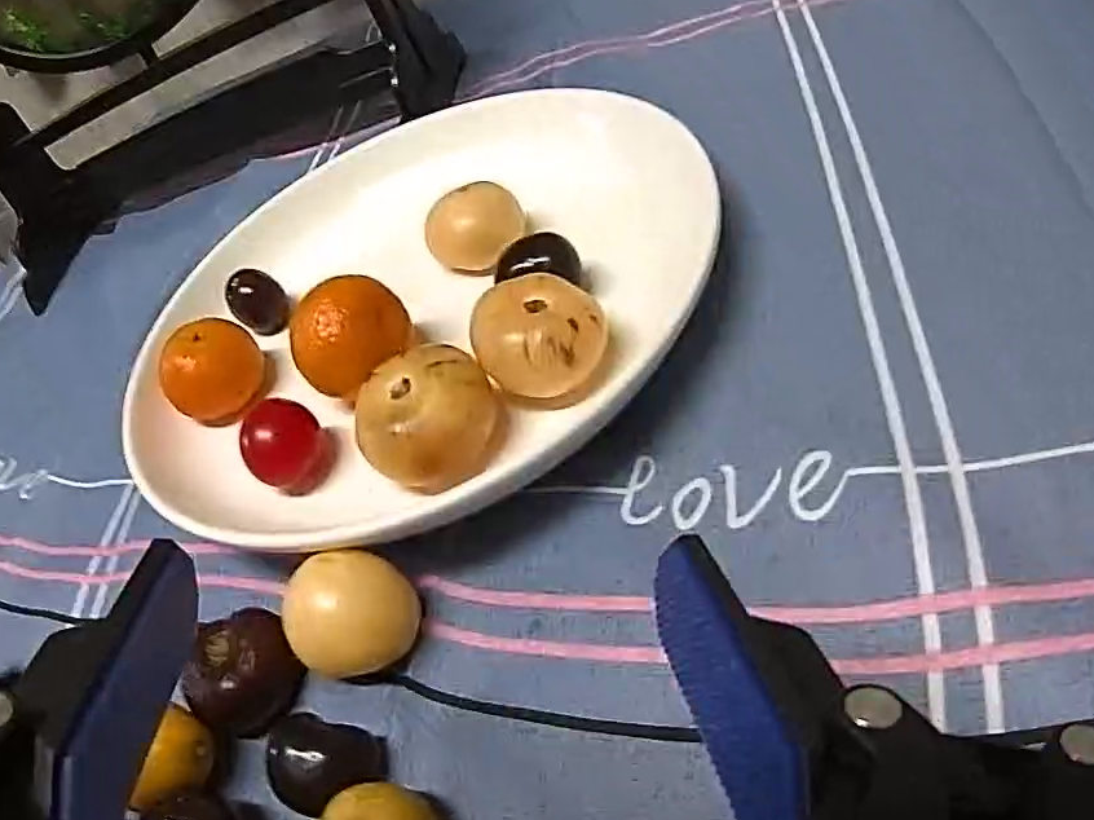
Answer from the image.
(1) I'd like to know the width of the red cherry-like fruit seen at <286, 449>. No need to be exact.
Solution: 3 centimetres
(2) the pale yellow fruit seen at <351, 612> or the black stand seen at <409, 64> nearer to camera
(A) the black stand
(B) the pale yellow fruit
Solution: B
